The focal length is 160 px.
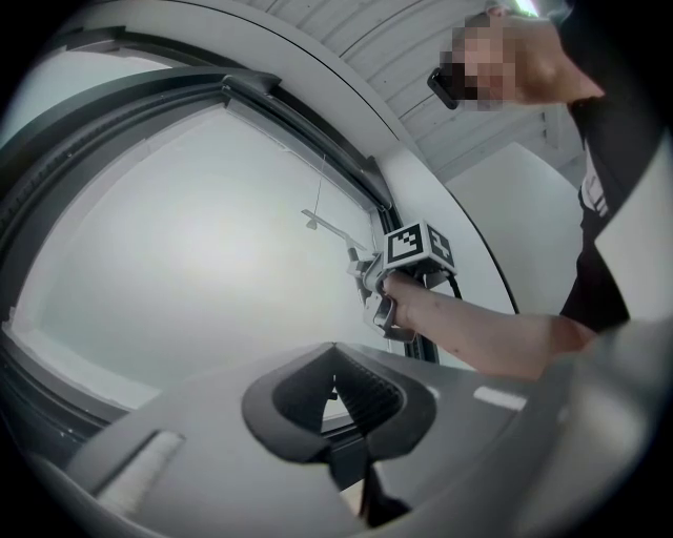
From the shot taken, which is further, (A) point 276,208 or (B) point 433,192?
(B) point 433,192

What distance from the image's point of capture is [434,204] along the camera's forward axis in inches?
22.96

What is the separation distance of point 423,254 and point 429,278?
77 mm

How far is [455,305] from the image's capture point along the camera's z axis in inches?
6.28

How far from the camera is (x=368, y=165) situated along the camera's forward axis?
106.5 cm

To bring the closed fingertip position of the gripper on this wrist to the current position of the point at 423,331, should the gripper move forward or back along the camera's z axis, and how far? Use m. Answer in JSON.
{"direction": "forward", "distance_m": 0.072}

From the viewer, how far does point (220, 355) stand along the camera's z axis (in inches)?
6.49

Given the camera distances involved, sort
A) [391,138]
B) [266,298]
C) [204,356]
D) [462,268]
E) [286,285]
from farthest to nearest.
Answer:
[391,138]
[462,268]
[286,285]
[266,298]
[204,356]

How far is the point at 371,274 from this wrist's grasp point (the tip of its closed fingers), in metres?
0.135

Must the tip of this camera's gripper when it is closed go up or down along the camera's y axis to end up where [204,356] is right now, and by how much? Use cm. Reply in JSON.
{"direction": "down", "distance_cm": 5.6}

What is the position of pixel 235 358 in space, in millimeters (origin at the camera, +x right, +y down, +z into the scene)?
(-135, 120, 176)

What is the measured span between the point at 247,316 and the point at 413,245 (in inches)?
9.85

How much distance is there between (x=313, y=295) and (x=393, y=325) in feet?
0.547

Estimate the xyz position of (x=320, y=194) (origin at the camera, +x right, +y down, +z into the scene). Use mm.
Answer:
(-51, -250, 499)

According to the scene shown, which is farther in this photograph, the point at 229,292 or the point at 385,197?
the point at 385,197

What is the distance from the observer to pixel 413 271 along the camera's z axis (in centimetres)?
21.7

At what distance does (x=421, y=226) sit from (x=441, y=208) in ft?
1.707

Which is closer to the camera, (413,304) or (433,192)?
(413,304)

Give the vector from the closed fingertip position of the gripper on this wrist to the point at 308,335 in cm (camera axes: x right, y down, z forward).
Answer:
(-5.6, 6.6, 16.2)

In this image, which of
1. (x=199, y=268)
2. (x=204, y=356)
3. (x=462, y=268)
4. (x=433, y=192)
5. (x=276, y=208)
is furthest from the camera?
(x=433, y=192)

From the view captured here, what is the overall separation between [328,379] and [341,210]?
0.545 m

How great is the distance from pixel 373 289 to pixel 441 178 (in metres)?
1.966

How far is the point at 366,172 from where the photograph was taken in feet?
3.441

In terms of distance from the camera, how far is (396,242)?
0.684ft

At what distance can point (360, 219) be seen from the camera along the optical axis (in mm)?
642

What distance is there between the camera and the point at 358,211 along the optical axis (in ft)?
2.163

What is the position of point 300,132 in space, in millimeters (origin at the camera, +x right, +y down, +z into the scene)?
(-117, -456, 425)
